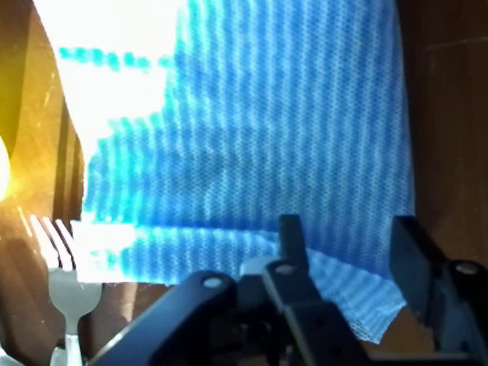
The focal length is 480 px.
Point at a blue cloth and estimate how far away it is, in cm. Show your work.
Position in the image: (229, 61)
Edge pixels: (84, 167), (409, 145)
Size in pixels = √((409 − 84)² + (167 − 145)²) = 326 px
Real size ≈ 13.4 cm
Depth = focal length × real size ÷ size in pixels = 480 × 13.4 ÷ 326 = 19.7 cm
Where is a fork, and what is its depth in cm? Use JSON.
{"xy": [75, 296], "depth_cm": 24.6}
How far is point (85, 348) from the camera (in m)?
0.261
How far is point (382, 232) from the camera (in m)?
0.200
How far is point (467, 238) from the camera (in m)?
0.221
